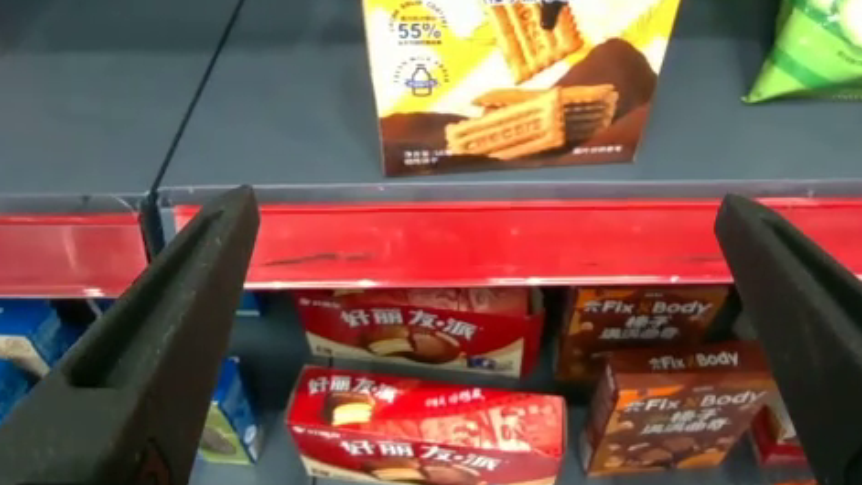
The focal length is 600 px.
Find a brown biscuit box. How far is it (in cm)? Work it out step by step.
Location: (632, 317)
Edge pixels: (565, 335), (706, 332)
Span in pixels = √((706 − 565)² + (335 − 332)²) = 141 px
Physical span ≈ 13.6 cm
Depth = focal length × physical span / span in pixels = 600 × 13.6 / 141 = 57.9 cm
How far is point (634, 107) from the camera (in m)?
0.256
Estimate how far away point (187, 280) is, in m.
0.093
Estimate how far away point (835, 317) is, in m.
0.087
